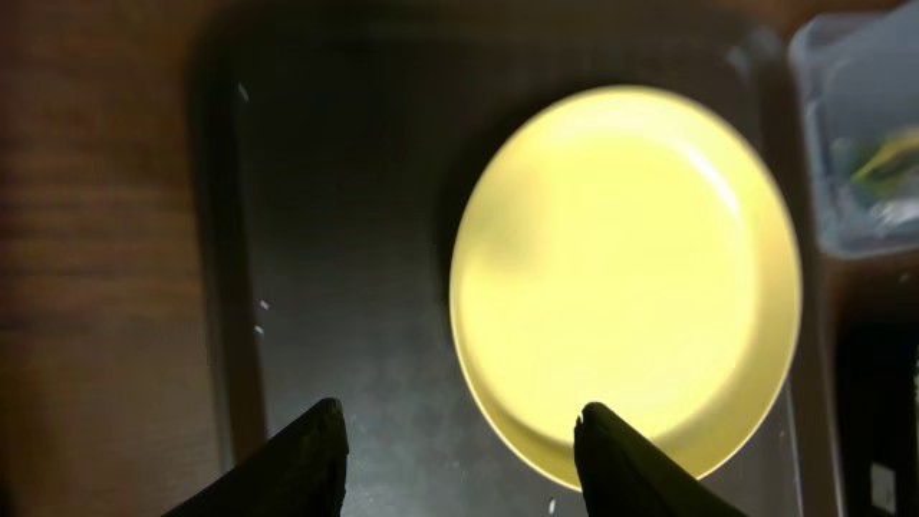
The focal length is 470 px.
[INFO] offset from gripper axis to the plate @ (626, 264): Right 8.2 centimeters and down 3.2 centimeters.
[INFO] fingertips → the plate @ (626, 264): 16.2 centimeters.
